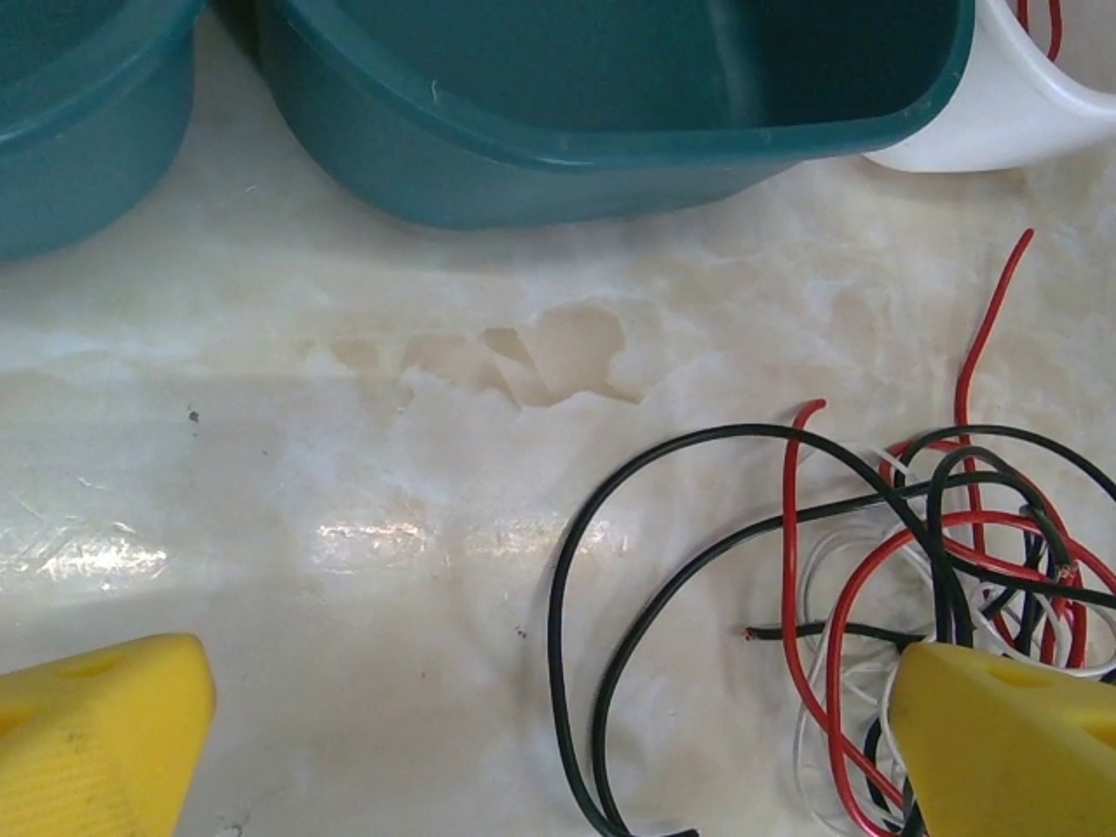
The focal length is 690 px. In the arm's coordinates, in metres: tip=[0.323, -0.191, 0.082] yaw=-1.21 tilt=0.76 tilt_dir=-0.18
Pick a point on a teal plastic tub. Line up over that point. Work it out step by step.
Teal plastic tub: pixel (462, 114)
Spot straight below the gripper: (417, 622)
Offset right in the image ≈ -0.015 m (as if seen from straight overhead; perspective puts the point's pixel right of the landing spot)
Offset up in the image ≈ 0.079 m
Image right, in the arm's axes = (cos(yaw), sin(yaw)) = (cos(-1.21), sin(-1.21)) = (0.353, -0.936)
Image up, in the arm's axes = (-sin(yaw), cos(yaw)) = (0.936, 0.353)
Move = offset right * image right + offset up * image up = -0.015 * (0.353, -0.936) + 0.079 * (0.936, 0.353) = (0.069, 0.042) m
New position = tip + move = (0.323, -0.191) + (0.069, 0.042) = (0.392, -0.149) m
Distance to move = sqrt(0.069^2 + 0.042^2) = 0.081 m
Lined up before moving (within 0.02 m)? 0.081 >= 0.02, so no
